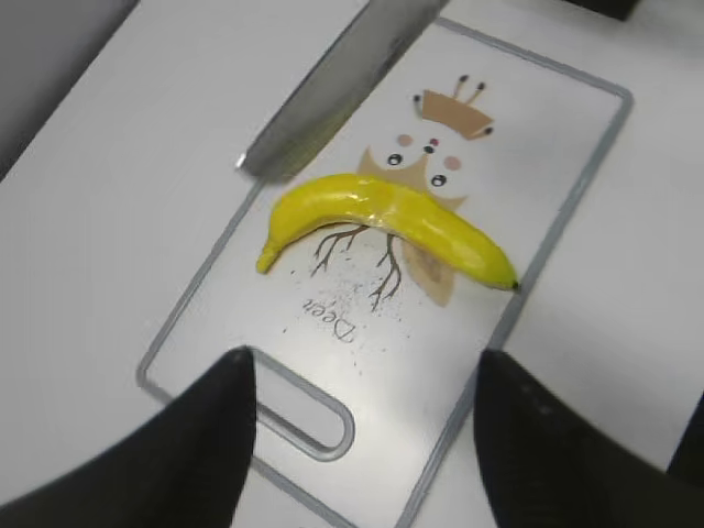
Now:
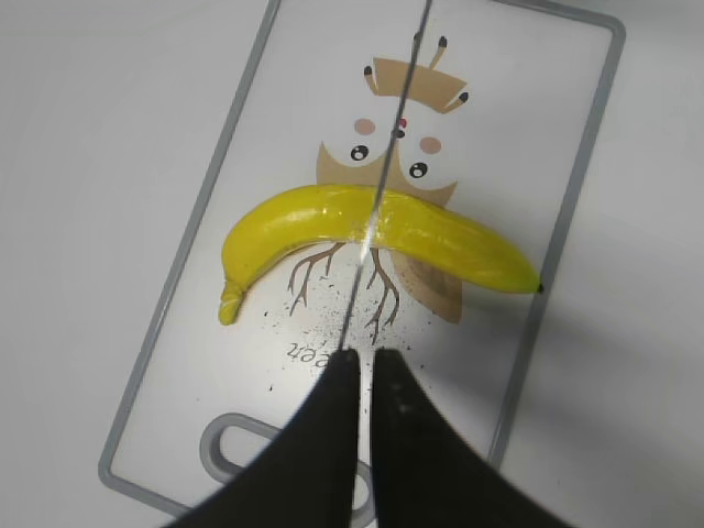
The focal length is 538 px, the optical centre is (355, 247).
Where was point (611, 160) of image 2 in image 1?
[600, 201]
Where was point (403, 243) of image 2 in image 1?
[411, 230]
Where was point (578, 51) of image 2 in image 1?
[589, 110]
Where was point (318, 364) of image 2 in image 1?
[325, 319]
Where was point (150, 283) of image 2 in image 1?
[210, 231]
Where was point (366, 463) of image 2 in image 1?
[346, 406]
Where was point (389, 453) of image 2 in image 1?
on the gripper
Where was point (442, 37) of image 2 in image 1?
[481, 83]
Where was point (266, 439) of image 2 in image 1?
[271, 371]
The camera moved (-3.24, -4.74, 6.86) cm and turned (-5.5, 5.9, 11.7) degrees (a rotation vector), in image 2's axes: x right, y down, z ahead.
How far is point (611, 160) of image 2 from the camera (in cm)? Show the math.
Match in image 1: (600, 201)
Lens distortion: small
With the camera's turn undone = (600, 201) rotated by (5.5, -5.9, -11.7) degrees = (521, 109)
Shift in x = 521 - 611 = -90 px
Pixels from centre = 521 - 355 = 166 px
Depth = (focal length * move right - pixels from centre * move ahead) / shift = (538 * (-3.24) - 166 * 6.86) / (-90) = (-1743.12 - 1138.76) / (-90) = -2881.88 / (-90) = 32.0 cm
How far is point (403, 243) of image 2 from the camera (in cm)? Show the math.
Match in image 1: (411, 230)
Lens distortion: small
With the camera's turn undone = (411, 230) rotated by (5.5, -5.9, -11.7) degrees = (346, 173)
Shift in y = 173 - 243 = -70 px
Pixels from centre = 173 - 247 = -74 px
Depth = (focal length * move down - pixels from centre * move ahead) / shift = (538 * (-4.74) - (-74) * 6.86) / (-70) = (-2550.12 - (-507.64)) / (-70) = -2042.48 / (-70) = 29.2 cm
